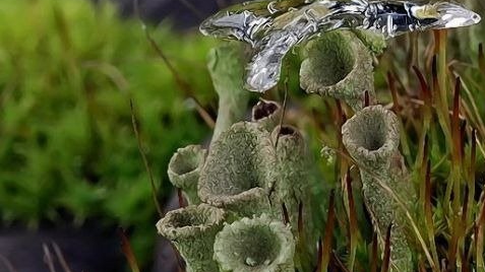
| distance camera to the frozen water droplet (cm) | 11 |
